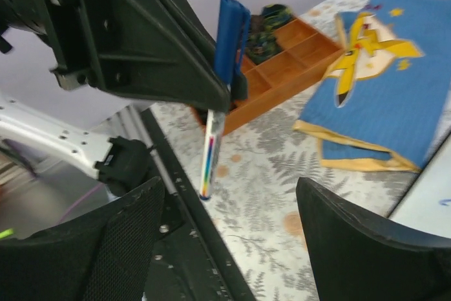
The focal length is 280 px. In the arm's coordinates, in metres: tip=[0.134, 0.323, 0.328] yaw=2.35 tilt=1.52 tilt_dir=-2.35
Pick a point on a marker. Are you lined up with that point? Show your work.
Marker: pixel (214, 120)
Going straight down, the gripper lands at: (299, 292)
Offset right in the image ≈ -0.007 m
Offset up in the image ≈ 0.036 m
Image right, in the arm's axes = (cos(yaw), sin(yaw)) = (cos(2.35), sin(2.35)) = (-0.703, 0.711)
Image up, in the arm's axes = (-sin(yaw), cos(yaw)) = (-0.711, -0.703)
Move = offset right * image right + offset up * image up = -0.007 * (-0.703, 0.711) + 0.036 * (-0.711, -0.703) = (-0.021, -0.030) m
Goal = tip + move = (0.134, 0.323) + (-0.021, -0.030) = (0.113, 0.293) m
Length of the move = sqrt((-0.021)^2 + (-0.030)^2) = 0.037 m
Lined up (within 0.02 m)? 0.037 >= 0.02, so no
